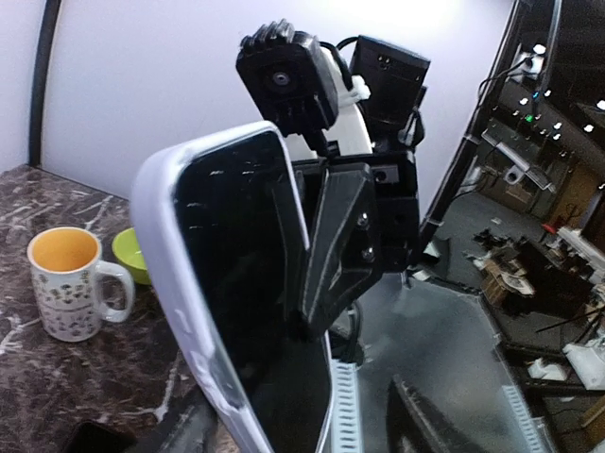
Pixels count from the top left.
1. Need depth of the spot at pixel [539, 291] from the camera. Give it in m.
2.613 m.
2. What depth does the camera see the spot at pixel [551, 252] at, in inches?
112.8 in.
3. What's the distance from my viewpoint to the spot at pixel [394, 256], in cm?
18.8 cm.
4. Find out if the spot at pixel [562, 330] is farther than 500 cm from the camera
No.
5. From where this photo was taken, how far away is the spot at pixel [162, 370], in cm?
34.4 cm.
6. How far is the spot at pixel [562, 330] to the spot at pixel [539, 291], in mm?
589 mm.
